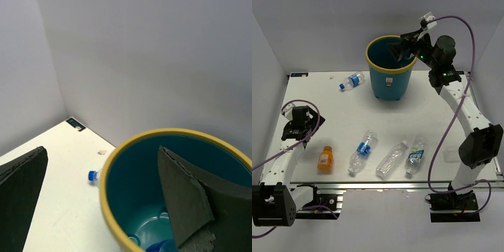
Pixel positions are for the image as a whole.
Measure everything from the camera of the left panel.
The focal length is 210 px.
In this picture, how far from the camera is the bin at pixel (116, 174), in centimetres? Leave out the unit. 37.3
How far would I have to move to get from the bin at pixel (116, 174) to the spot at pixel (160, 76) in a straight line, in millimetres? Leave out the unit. 233
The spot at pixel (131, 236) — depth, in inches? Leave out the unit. 19.6
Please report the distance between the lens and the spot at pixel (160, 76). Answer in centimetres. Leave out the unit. 46.0
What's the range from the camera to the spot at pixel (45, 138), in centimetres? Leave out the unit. 80.9
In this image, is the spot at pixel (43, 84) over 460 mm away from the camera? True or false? True
